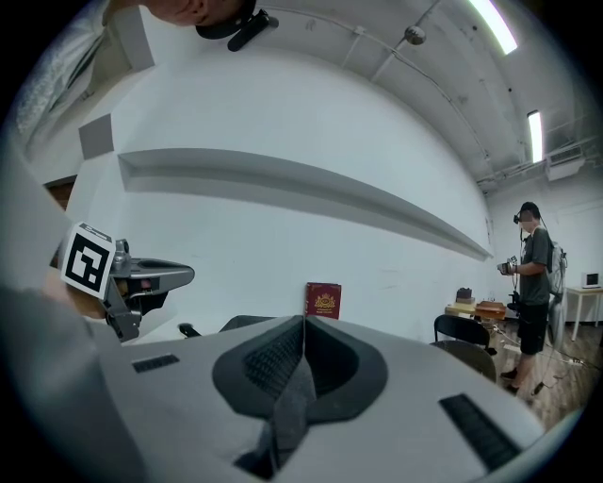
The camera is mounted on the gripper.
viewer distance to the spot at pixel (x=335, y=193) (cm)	78
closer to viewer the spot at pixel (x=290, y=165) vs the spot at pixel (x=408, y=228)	spot at pixel (x=290, y=165)
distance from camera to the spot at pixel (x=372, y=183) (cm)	67
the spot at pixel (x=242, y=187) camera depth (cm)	64
